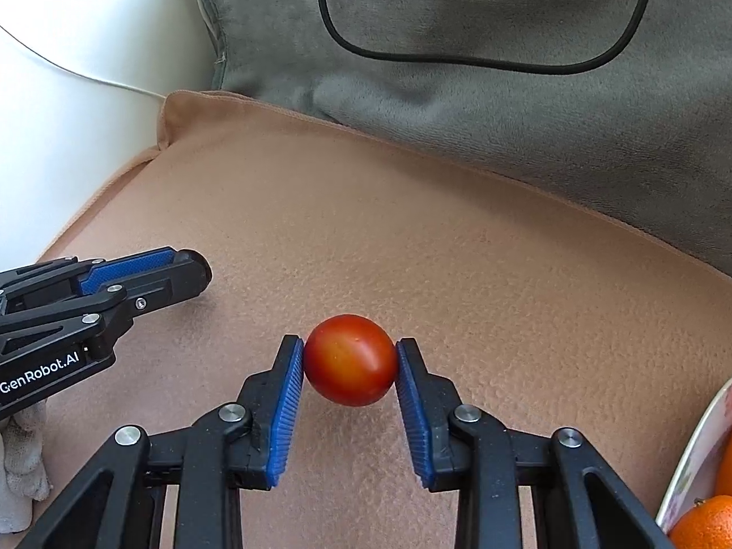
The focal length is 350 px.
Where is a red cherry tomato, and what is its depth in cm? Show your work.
Location: (350, 357)
Edge pixels: (309, 335), (390, 385)
Apparent size = sqrt((390 - 309)^2 + (385 - 335)^2) = 95 px
Actual size: about 3.2 cm
Distance from the camera = focal length * actual size / apparent size = 350 * 3.2 / 95 = 11.8 cm
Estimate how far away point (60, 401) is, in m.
0.155
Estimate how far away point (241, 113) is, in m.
0.279
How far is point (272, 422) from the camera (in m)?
0.076
